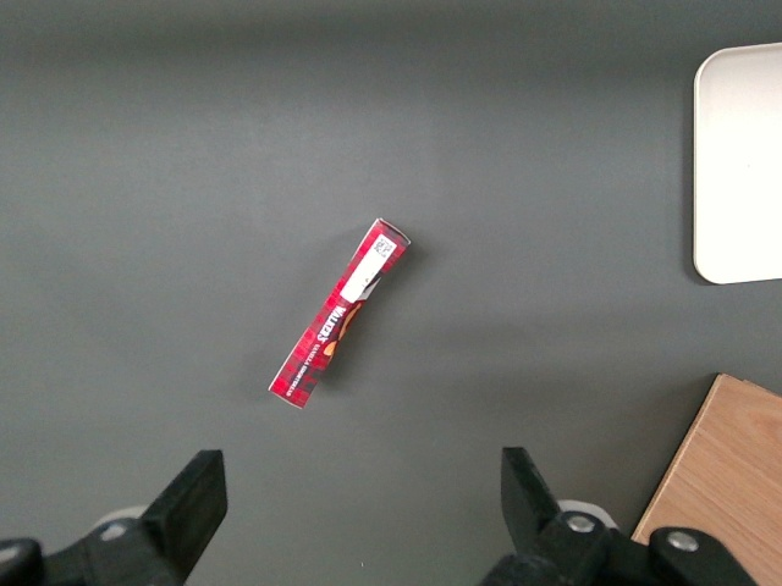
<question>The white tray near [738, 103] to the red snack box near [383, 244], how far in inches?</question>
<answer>17.4in</answer>
